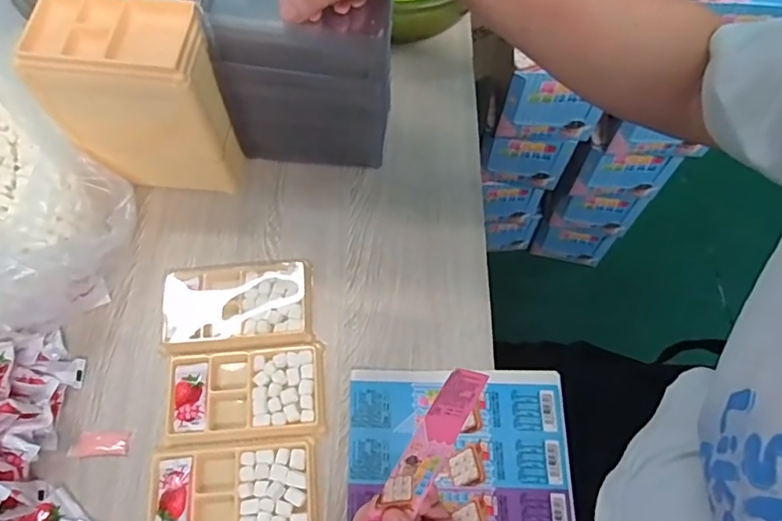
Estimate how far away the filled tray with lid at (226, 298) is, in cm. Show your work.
Opposite edges: (162, 309), (307, 296)
Actual size ≈ 12.9 cm
Size in pixels = sqrt((307 - 162)^2 + (309 - 296)^2) = 146 px
Focal length ≈ 540 px
Depth = focal length * actual size / size in pixels = 540 * 12.9 / 146 = 47.7 cm
